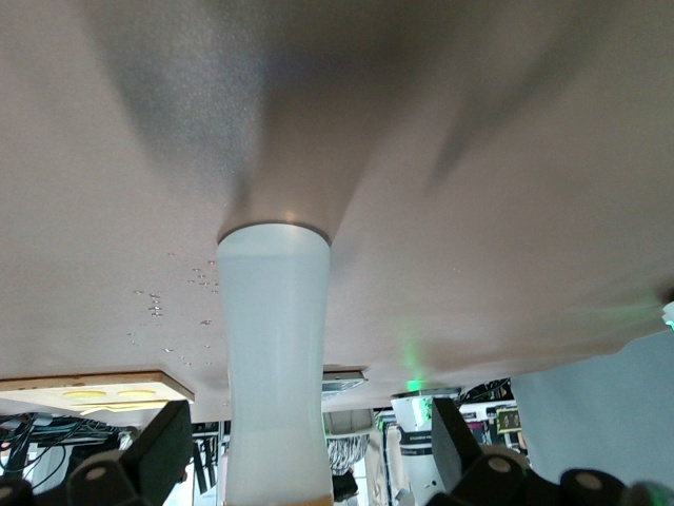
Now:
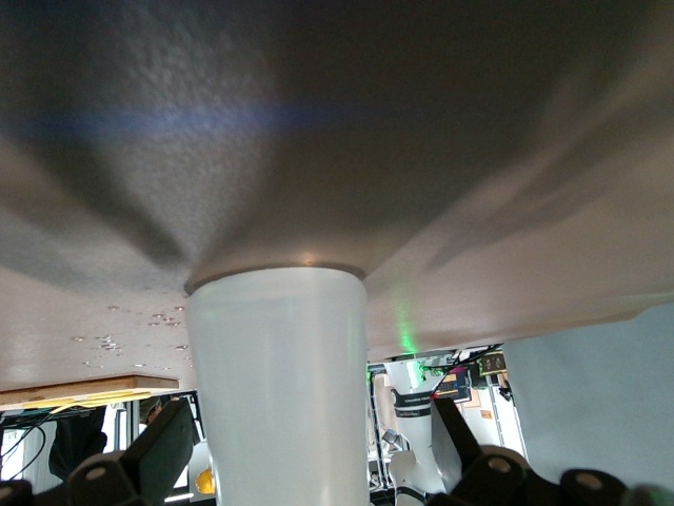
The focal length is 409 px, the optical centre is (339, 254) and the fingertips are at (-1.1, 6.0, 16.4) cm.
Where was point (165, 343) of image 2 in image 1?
[194, 314]
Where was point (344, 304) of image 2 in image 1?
[313, 266]
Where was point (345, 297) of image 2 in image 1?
[315, 259]
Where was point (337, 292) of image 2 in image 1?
[309, 253]
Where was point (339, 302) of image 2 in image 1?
[310, 263]
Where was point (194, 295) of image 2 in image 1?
[221, 246]
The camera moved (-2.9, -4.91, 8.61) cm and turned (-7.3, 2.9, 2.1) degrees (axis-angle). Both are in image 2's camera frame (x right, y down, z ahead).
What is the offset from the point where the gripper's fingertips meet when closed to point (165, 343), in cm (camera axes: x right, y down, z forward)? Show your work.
In image 1: (194, 314)
Lens distortion: small
Corrected for the turn = (194, 314) rotated by (7.3, -2.9, -2.1) degrees = (173, 268)
Shift in y = 268 - 343 = -75 px
Pixels from centre = 268 - 254 = 14 px
Depth = (focal length * move down - pixels from centre * move ahead) / shift = (409 * (-4.91) - 14 * 8.61) / (-75) = (-2008.19 - 120.54) / (-75) = -2128.73 / (-75) = 28.4 cm
Right of the camera = (x - centre x) * depth / focal length = (165 - 339) * 28.4 / 409 = -12.1 cm
Down from the camera = (y - centre y) * depth / focal length = (343 - 254) * 28.4 / 409 = 6.2 cm
From the fingertips = (right, down, depth) - fingertips = (-12.1, 6.2, 28.4) - (-1.1, 6.0, 16.4) = (-11.0, 0.2, 12.0) cm
Is that point where the fingertips would close? no
